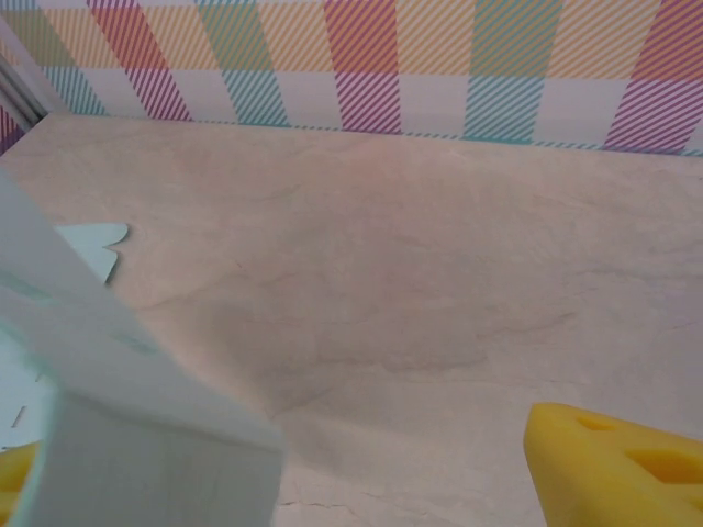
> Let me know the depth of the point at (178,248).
20.6 inches
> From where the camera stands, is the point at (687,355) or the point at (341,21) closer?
the point at (687,355)
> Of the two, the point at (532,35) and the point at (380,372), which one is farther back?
the point at (532,35)
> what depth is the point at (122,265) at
20.5 inches
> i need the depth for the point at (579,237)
17.9 inches
